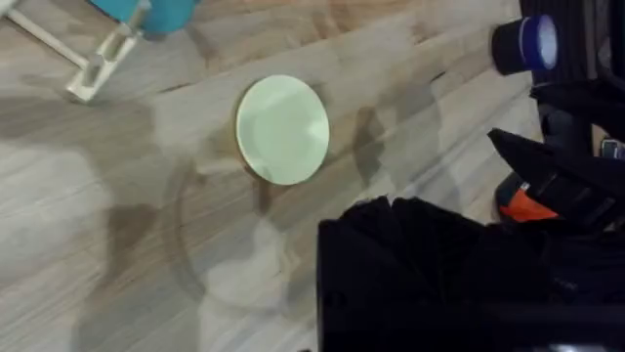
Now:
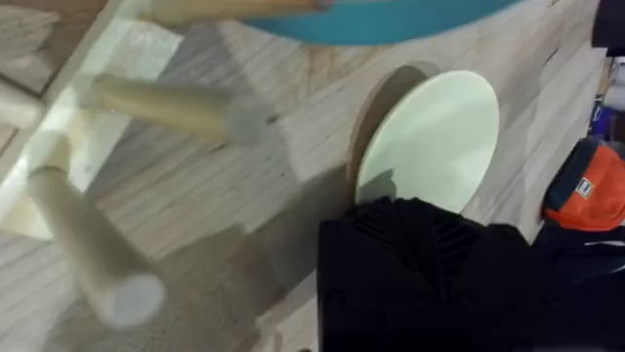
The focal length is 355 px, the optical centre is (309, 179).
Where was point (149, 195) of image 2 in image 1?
[127, 105]
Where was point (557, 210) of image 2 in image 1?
[506, 206]
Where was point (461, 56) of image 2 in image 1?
[324, 68]
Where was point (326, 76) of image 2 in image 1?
[217, 69]
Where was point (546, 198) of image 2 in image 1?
[497, 197]
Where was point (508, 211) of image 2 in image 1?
[437, 195]
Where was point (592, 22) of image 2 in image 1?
[489, 56]
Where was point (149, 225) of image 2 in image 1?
[127, 118]
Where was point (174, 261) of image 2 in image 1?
[138, 139]
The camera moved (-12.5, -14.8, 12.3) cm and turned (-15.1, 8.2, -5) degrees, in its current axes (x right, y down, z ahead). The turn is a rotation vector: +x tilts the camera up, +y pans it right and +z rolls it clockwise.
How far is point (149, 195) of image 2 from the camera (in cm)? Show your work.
Same point in image 1: (127, 105)
Lens distortion: small
With the camera's turn undone = (127, 105) rotated by (15.1, -8.2, 5) degrees = (45, -36)
Shift in y = -36 - 195 = -231 px
Pixels from centre = -36 - 179 = -215 px
Depth = (focal length * move down - pixels from centre * move ahead) / shift = (355 * (-14.8) - (-215) * 12.3) / (-231) = (-5254 - (-2644.5)) / (-231) = -2609.5 / (-231) = 11.3 cm
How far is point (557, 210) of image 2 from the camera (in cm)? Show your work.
Same point in image 1: (506, 206)
Lens distortion: small
With the camera's turn undone = (506, 206) rotated by (15.1, -8.2, 5) degrees = (446, 127)
Shift in x = 446 - 557 = -111 px
Pixels from centre = 446 - 309 = 137 px
Depth = (focal length * move right - pixels from centre * move ahead) / shift = (355 * (-12.5) - 137 * 12.3) / (-111) = (-4437.5 - 1685.1) / (-111) = -6122.6 / (-111) = 55.2 cm
